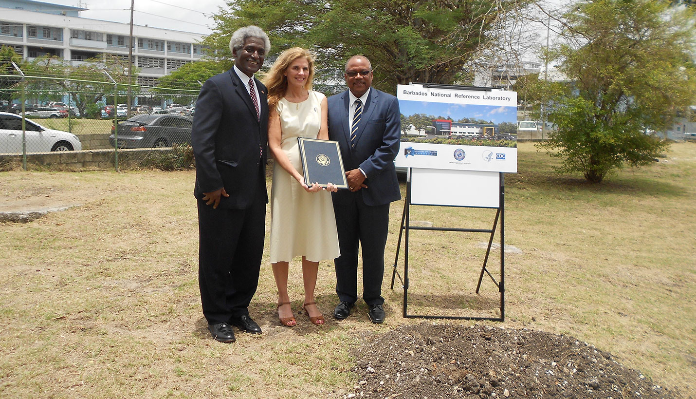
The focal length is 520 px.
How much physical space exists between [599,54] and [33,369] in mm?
13067

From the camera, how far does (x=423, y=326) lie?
12.7 ft

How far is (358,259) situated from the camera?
6312 millimetres

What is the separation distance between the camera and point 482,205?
14.8 ft

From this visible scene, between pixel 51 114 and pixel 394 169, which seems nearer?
pixel 394 169

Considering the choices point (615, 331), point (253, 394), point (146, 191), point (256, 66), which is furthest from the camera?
point (146, 191)

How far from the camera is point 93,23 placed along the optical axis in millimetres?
55812

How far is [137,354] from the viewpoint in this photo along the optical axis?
3.44 m

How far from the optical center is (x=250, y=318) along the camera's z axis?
13.3 feet

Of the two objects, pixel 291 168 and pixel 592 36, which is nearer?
pixel 291 168

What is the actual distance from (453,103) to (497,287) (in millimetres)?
1935

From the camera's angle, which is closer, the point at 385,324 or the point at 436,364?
the point at 436,364

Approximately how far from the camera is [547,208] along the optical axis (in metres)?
10.3

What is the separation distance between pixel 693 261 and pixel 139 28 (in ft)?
208

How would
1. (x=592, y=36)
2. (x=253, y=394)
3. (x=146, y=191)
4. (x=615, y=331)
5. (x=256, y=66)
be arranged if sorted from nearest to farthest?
(x=253, y=394) → (x=256, y=66) → (x=615, y=331) → (x=146, y=191) → (x=592, y=36)

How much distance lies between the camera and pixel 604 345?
157 inches

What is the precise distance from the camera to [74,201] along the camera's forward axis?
808 cm

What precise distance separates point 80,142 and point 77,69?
62.0ft

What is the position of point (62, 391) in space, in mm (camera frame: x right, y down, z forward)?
(-1608, 1081, 2941)

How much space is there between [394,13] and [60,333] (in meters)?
11.3

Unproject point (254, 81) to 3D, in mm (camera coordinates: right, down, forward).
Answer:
(-662, -832, 3695)

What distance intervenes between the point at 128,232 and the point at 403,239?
357 cm

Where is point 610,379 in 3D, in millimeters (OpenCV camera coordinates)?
(1615, 1105, 3217)
